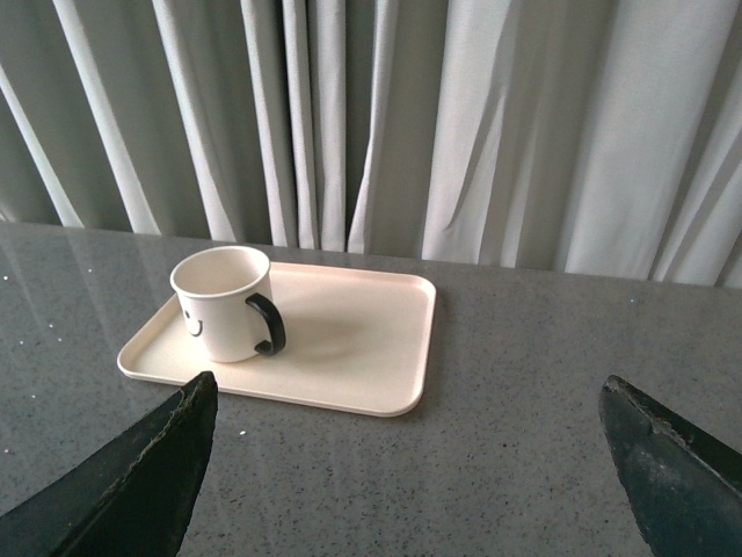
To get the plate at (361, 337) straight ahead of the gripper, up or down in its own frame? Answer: down
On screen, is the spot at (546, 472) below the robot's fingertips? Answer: yes
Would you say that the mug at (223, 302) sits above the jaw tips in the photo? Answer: yes
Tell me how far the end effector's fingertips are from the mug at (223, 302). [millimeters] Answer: 345 mm
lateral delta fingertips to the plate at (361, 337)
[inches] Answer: left 0.8 in
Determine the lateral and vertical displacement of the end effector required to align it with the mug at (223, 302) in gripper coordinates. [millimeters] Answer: left 142 mm, down 153 mm
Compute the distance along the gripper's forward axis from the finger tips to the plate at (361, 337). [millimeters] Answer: 325 mm
